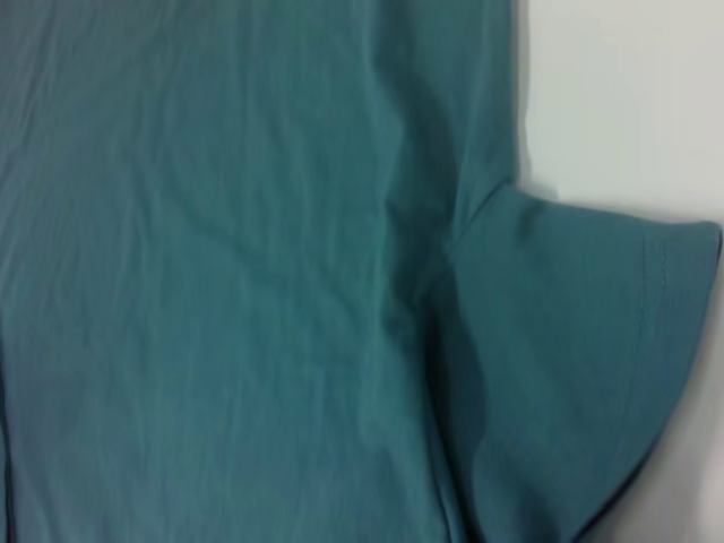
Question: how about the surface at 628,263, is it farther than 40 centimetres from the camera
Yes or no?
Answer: No.

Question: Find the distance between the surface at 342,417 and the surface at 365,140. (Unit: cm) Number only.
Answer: 12.4

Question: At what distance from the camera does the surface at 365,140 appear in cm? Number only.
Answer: 31.0

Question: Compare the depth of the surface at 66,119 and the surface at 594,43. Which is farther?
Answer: surface at 66,119

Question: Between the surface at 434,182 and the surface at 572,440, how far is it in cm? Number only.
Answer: 11.3

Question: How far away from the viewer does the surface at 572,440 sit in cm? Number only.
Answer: 21.4

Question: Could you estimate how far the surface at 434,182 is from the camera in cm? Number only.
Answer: 27.4

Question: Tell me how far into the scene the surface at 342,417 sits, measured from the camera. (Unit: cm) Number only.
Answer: 27.3

